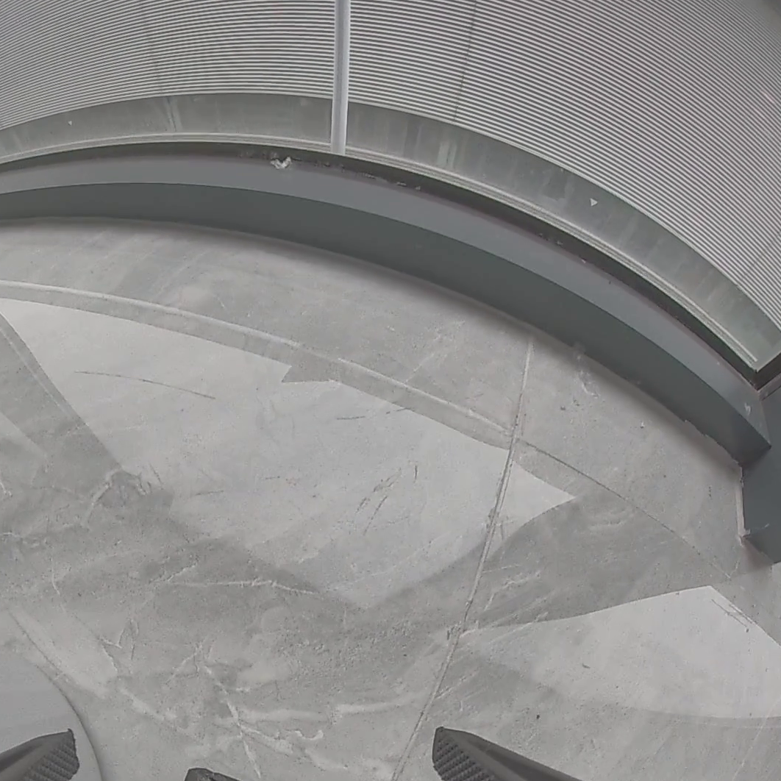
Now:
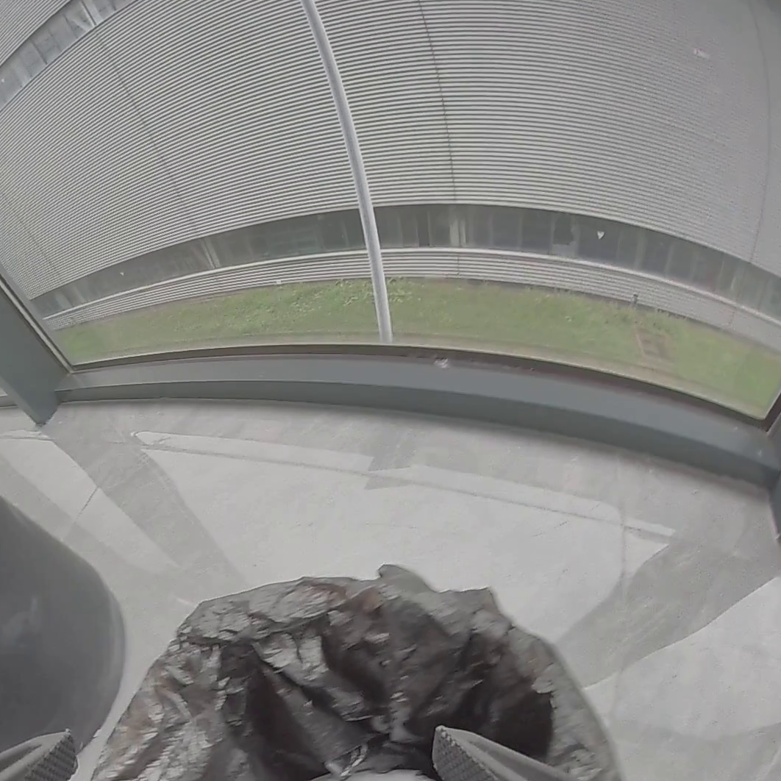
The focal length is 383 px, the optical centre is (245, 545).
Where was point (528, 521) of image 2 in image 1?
[337, 393]
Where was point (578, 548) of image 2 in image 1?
[417, 453]
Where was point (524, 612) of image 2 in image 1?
[278, 545]
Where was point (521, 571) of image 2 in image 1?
[295, 472]
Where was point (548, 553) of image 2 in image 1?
[356, 450]
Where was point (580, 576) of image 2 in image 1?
[406, 501]
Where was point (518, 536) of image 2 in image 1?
[310, 413]
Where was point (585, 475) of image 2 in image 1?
[466, 346]
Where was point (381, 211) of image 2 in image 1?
out of view
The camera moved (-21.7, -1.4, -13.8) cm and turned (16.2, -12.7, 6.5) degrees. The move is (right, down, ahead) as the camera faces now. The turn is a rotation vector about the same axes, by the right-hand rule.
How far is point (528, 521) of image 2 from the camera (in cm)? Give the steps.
In image 1: (337, 393)
Lens distortion: too large to triangulate
Depth ~ 37.7 cm
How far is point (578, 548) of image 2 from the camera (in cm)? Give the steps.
In image 1: (417, 453)
Lens distortion: too large to triangulate
Depth ~ 34.1 cm
